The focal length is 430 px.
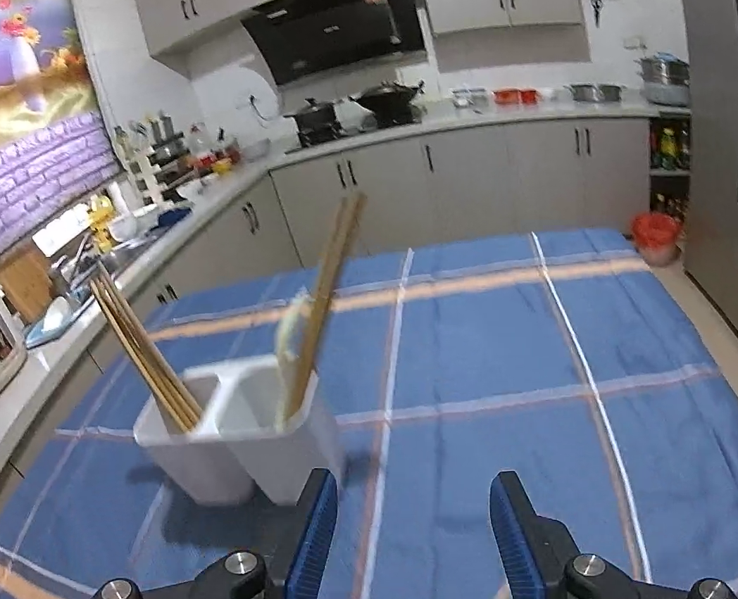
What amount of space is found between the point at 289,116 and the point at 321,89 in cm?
29.0

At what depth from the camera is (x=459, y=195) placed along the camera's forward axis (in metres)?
2.113

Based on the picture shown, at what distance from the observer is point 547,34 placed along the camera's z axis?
6.645 ft

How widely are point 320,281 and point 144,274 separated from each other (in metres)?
1.082

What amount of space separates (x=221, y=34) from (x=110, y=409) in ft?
8.319

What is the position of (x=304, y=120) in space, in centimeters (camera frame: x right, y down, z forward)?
(-36.5, -99.4, 222.6)

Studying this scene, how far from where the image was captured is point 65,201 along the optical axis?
142.2 centimetres

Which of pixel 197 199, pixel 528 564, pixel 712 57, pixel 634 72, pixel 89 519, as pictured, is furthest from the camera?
pixel 634 72

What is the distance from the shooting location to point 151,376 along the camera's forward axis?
1.080ft

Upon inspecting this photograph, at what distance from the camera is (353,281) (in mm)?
607

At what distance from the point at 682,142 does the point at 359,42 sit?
181.5 centimetres

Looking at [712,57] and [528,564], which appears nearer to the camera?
[528,564]

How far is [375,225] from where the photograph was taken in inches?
88.95

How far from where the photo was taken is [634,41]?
1.918m

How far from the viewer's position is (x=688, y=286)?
1.610 metres

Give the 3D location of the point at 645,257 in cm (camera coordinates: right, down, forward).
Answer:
(134.7, -25.9, 182.4)

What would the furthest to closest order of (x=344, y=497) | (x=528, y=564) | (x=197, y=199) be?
(x=197, y=199), (x=344, y=497), (x=528, y=564)

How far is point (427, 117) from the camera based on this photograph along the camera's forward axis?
2.171 metres

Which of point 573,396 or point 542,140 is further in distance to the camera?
point 542,140

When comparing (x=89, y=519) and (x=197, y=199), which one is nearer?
(x=89, y=519)

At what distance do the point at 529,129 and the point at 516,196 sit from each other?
0.360 m

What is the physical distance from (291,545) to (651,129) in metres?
2.448

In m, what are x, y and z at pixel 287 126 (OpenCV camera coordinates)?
(-0.519, -1.093, 2.532)
